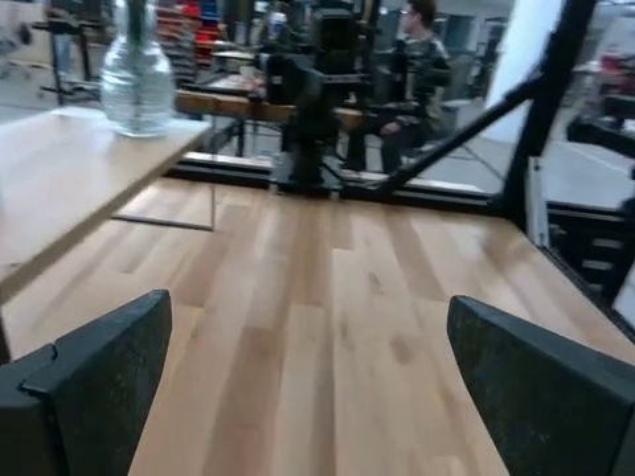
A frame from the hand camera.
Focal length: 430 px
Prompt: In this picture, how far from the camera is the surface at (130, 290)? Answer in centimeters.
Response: Around 44.0 cm

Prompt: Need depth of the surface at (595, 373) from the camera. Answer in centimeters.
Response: Around 7.1 cm

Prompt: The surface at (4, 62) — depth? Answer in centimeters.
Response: Around 449.4 cm

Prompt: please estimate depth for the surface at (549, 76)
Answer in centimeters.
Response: Around 69.1 cm

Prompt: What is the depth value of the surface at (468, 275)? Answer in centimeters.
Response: Around 56.3 cm

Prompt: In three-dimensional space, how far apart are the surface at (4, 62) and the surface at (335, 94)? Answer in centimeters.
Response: Around 557.8 cm

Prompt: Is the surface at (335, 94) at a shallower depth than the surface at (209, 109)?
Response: Yes

